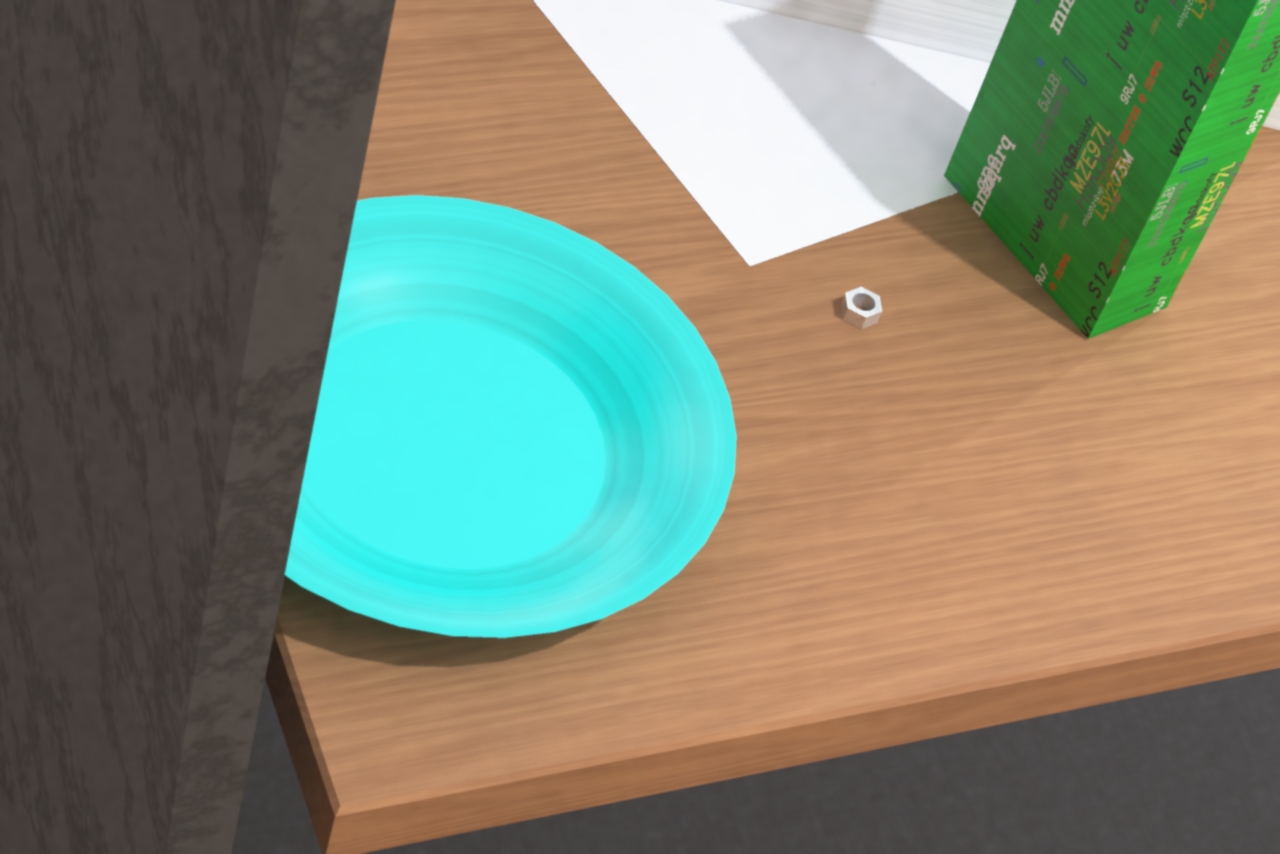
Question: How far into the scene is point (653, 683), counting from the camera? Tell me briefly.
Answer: 89.1 centimeters from the camera.

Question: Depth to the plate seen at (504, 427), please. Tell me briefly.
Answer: Roughly 94.0 centimeters from the viewpoint.

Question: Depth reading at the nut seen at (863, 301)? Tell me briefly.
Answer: Depth: 101.6 centimeters.

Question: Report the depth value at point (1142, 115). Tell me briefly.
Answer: Somewhere near 96.8 centimeters.

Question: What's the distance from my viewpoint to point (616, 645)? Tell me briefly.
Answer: 89.7 centimeters, roughly.

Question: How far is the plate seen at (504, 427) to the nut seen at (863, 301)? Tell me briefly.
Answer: It's about 15.4 centimeters.

